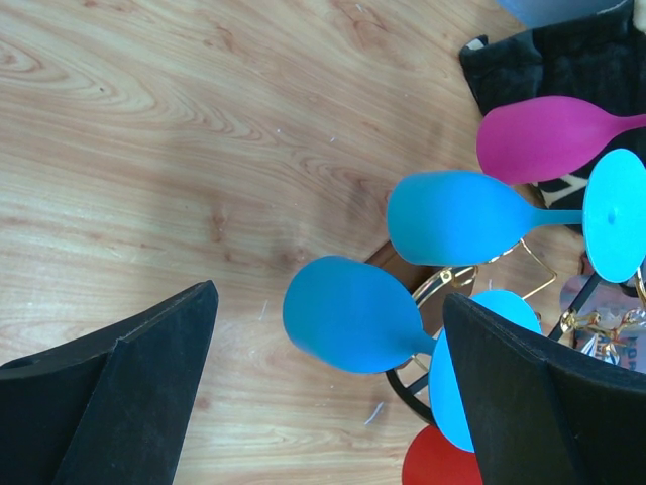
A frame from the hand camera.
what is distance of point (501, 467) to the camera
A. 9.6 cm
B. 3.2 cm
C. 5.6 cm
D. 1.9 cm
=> A. 9.6 cm
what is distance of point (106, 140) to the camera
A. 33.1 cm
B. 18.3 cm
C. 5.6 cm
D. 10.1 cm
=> A. 33.1 cm
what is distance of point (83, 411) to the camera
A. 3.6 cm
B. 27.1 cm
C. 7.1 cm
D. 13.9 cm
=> C. 7.1 cm
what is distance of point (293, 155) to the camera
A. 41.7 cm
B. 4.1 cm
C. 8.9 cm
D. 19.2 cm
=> A. 41.7 cm
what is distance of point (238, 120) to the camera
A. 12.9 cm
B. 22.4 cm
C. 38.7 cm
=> C. 38.7 cm
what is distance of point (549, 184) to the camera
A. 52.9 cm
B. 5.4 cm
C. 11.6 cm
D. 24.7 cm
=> A. 52.9 cm
